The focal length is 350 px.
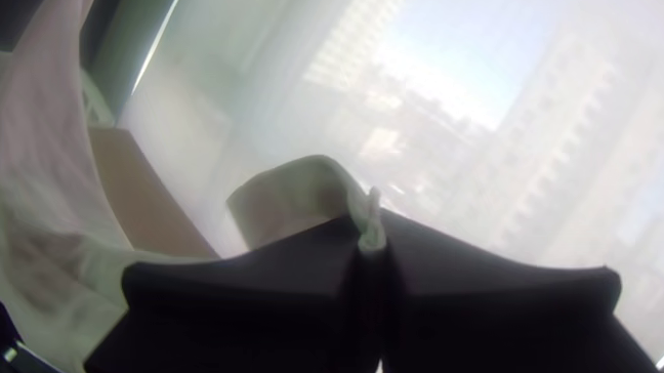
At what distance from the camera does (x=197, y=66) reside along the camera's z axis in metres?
1.07

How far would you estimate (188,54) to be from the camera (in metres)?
1.09

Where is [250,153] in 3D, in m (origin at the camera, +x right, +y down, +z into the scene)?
(-0.230, -0.089, 0.973)

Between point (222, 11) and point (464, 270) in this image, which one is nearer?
point (464, 270)

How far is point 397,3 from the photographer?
0.74 metres

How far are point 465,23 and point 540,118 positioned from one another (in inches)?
10.44

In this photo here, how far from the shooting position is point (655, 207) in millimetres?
501

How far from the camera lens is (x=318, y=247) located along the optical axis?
7.0cm

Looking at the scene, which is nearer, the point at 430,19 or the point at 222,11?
the point at 430,19

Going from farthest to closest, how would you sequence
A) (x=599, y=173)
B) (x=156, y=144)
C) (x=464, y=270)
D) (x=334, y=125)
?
(x=156, y=144), (x=334, y=125), (x=599, y=173), (x=464, y=270)

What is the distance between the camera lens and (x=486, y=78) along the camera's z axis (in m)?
0.66

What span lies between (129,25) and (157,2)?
0.23 meters

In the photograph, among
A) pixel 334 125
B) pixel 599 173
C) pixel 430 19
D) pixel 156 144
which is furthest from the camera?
pixel 156 144

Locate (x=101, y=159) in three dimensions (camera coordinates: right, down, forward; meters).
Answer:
(-0.573, -0.039, 0.739)

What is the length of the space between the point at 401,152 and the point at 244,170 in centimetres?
46.4

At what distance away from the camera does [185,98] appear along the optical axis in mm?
1101

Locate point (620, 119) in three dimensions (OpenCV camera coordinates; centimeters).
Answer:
(57.9, -11.1, 52.7)

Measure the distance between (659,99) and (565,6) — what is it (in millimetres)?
295

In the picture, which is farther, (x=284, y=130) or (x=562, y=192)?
(x=284, y=130)

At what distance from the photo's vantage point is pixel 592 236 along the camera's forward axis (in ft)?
1.90

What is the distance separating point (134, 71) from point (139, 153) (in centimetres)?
63.4

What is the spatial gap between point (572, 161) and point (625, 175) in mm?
129

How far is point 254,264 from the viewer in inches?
2.26
